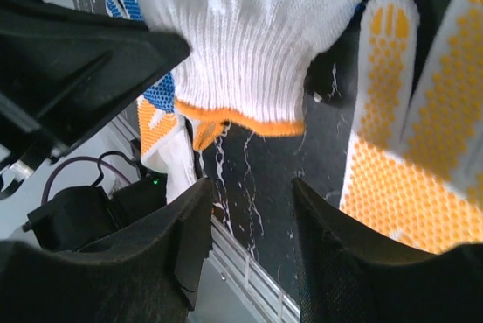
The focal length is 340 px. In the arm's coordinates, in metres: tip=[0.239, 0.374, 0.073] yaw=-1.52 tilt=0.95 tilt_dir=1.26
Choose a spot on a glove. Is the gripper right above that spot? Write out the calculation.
Glove: at (441, 168)
Where the gripper would land: (339, 141)
Gap right in the picture: about 0.053 m
Gap up in the picture: about 0.017 m (as if seen from straight overhead; perspective puts the point's pixel below the landing spot)
Picture right, in the arm's axes = (cos(yaw), sin(yaw)) = (cos(-1.52), sin(-1.52)) = (0.051, -0.999)
Picture up, in the arm's axes = (-sin(yaw), cos(yaw)) = (0.999, 0.051)
Move = gap right * picture right + gap up * picture up = 0.053 * (0.051, -0.999) + 0.017 * (0.999, 0.051) = (0.020, -0.052) m
Goal = tip + move = (0.239, 0.374) + (0.020, -0.052) = (0.259, 0.322) m
Length of the move = sqrt(0.020^2 + (-0.052)^2) = 0.056 m
Lined up (within 0.02 m)? 0.056 >= 0.02, so no
